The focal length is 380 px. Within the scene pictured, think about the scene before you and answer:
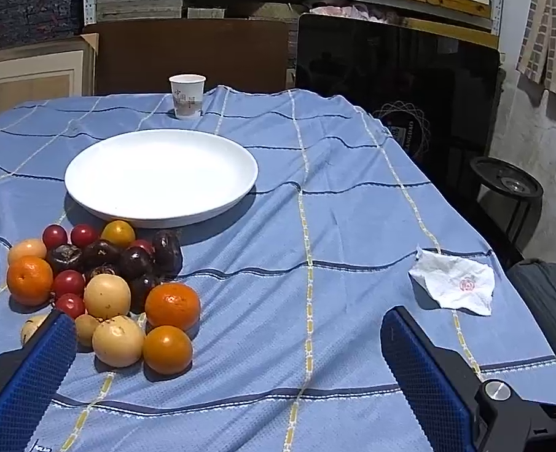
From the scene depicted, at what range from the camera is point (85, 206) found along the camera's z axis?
38.5 centimetres

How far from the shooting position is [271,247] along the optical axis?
414 millimetres

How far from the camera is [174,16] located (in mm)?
1407

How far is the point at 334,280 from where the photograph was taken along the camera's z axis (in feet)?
1.233

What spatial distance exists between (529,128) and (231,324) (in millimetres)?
1734

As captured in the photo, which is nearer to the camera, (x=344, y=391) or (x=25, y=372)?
(x=25, y=372)

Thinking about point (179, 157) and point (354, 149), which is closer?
point (179, 157)

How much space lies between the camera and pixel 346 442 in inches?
8.99

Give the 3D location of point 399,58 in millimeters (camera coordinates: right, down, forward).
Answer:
(535, -701, 1448)

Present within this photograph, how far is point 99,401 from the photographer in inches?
9.09

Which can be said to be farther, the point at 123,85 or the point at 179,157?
the point at 123,85

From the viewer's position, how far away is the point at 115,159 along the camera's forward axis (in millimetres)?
524

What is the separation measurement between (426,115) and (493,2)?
2.468 ft

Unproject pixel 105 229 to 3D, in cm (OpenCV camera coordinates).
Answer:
(-17.8, 0.5, 36.5)

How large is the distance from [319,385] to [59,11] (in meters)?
1.842

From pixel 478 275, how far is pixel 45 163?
0.641 metres

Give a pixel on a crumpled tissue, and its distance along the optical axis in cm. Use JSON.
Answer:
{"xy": [453, 281], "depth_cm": 36.1}

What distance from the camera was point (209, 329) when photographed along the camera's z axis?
310mm
